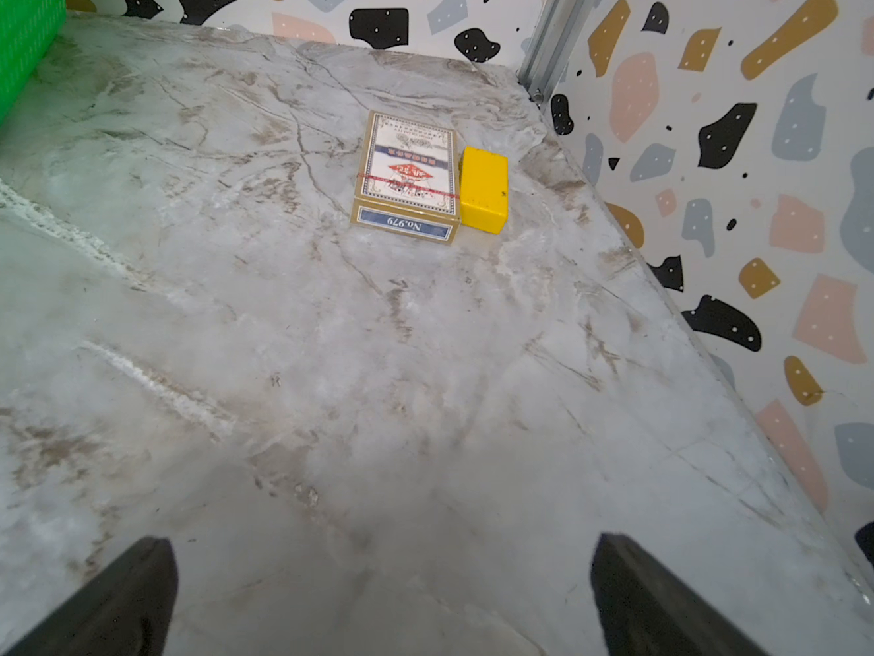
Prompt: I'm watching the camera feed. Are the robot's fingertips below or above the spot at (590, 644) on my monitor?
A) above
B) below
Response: A

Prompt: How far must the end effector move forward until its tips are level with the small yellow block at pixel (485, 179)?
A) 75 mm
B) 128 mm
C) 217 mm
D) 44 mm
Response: C

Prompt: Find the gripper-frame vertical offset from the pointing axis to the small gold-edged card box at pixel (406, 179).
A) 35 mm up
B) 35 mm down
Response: A

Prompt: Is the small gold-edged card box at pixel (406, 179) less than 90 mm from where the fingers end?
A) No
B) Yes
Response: A

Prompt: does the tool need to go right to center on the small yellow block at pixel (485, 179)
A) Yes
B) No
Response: A

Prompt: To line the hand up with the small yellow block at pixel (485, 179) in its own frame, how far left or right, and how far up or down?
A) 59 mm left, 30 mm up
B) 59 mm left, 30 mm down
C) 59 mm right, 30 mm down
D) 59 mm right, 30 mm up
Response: D

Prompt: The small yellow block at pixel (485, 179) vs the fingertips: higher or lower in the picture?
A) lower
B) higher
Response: B

